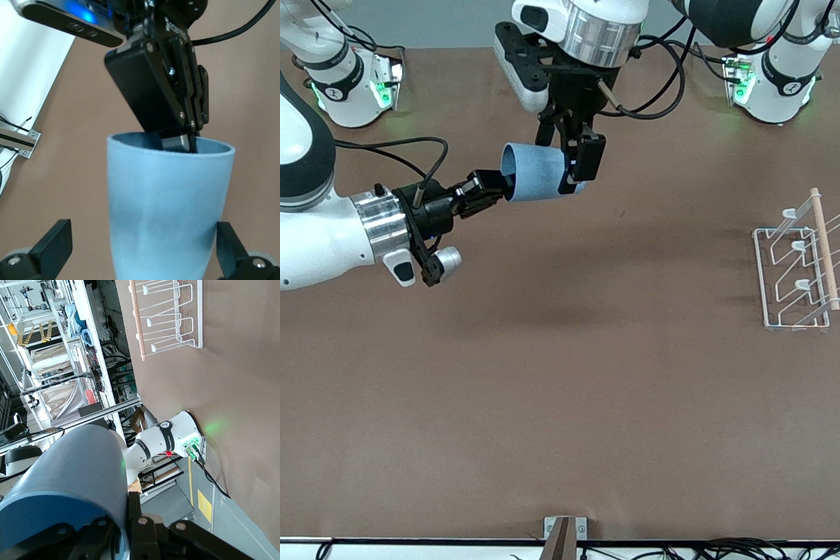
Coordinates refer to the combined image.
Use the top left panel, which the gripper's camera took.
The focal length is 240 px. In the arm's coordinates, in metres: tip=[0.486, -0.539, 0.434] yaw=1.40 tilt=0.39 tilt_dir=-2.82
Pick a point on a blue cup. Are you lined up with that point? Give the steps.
Blue cup: at (166, 216)
Going straight down, the gripper lands at: (143, 235)
Gap right in the picture ≈ 0.021 m
Gap up in the picture ≈ 0.013 m
Picture right, in the arm's axes = (cos(yaw), sin(yaw)) = (cos(1.40), sin(1.40)) = (0.170, 0.985)
Picture up, in the arm's axes = (-sin(yaw), cos(yaw)) = (-0.985, 0.170)
Move = gap right × picture right + gap up × picture up = 0.021 × (0.170, 0.985) + 0.013 × (-0.985, 0.170) = (-0.009, 0.023) m
Goal = tip + move = (0.486, -0.539) + (-0.009, 0.023) = (0.477, -0.516) m
Distance to move = √((-0.009)² + 0.023²) = 0.025 m
Lined up (within 0.02 m)? 0.025 ≥ 0.02, so no
